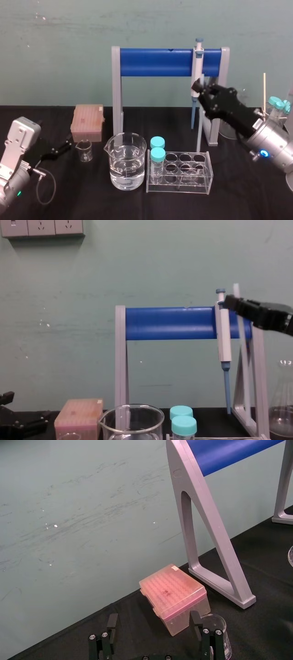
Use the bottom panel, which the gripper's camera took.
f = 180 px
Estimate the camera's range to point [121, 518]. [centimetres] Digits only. 66.9
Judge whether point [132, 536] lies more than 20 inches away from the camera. yep
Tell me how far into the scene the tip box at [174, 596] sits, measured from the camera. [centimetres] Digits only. 28.1
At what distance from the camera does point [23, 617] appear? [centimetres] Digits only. 67.5
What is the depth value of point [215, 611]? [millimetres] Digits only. 291
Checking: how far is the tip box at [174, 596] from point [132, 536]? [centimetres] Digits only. 44.9
